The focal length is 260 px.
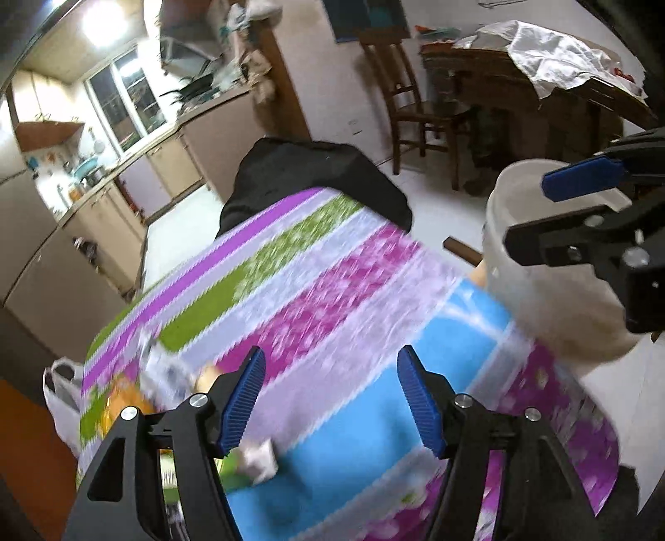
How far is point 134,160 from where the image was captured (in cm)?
189.0

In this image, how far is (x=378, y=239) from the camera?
285 mm

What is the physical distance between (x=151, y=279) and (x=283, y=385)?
1821 mm

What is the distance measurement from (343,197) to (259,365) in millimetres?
314

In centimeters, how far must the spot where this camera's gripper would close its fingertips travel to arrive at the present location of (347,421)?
7.7

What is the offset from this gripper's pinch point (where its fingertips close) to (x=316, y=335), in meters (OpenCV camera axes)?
(-0.013, 0.012, 0.094)

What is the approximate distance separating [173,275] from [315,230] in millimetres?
251

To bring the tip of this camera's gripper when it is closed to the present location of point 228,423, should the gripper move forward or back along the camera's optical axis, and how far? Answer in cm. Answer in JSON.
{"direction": "back", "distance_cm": 6.2}

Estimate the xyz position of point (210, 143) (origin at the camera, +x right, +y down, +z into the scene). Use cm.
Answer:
(-69.2, -79.9, 118.8)

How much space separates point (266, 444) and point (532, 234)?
0.211m

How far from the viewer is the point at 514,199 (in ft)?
0.811

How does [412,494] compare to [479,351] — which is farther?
[479,351]

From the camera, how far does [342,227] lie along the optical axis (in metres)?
0.318

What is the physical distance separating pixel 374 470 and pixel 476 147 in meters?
1.678

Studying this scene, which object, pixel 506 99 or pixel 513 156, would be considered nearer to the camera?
pixel 506 99

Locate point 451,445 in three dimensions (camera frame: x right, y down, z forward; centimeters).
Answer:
(3.6, 4.8, 5.8)

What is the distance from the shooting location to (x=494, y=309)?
18.9cm

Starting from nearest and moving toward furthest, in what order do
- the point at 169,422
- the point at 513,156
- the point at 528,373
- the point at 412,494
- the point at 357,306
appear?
the point at 169,422
the point at 412,494
the point at 528,373
the point at 357,306
the point at 513,156

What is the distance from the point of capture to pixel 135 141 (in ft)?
6.896

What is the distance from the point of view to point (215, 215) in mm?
1815

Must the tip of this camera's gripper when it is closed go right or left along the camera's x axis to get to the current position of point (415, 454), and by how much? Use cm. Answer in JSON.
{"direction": "right", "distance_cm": 5.8}

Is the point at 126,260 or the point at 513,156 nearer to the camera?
the point at 513,156

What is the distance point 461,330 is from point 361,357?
0.283 feet

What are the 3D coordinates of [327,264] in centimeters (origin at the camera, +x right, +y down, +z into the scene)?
(-0.4, -2.0, 27.9)

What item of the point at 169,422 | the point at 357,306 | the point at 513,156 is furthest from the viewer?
the point at 513,156

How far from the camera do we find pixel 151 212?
2315 mm

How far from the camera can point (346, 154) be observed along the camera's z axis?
3.668ft
